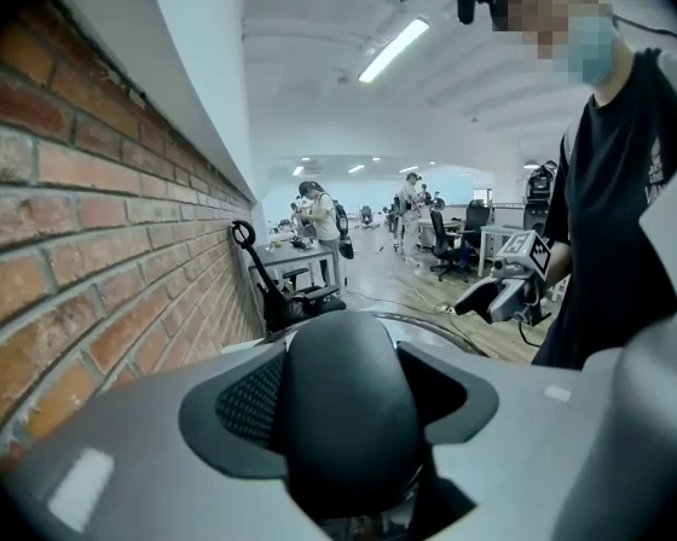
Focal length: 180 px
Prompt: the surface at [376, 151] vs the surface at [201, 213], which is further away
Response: Comparing the surface at [201, 213] and the surface at [376, 151], the more distant object is the surface at [376, 151].

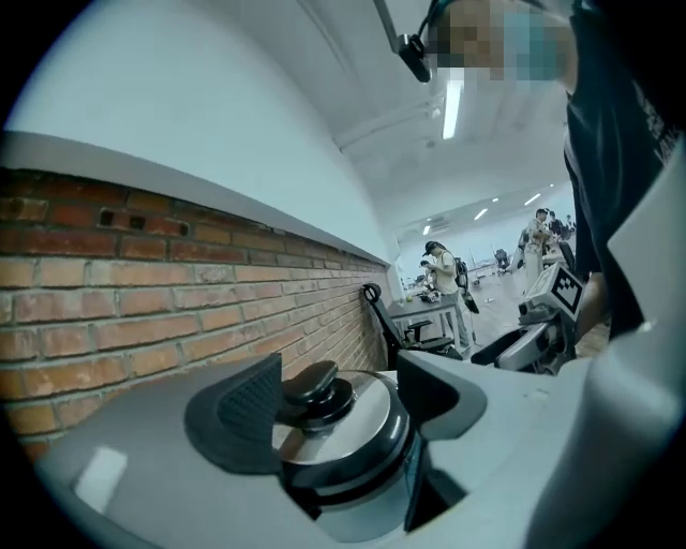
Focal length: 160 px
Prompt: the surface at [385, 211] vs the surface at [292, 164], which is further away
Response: Comparing the surface at [292, 164] and the surface at [385, 211], the more distant object is the surface at [385, 211].

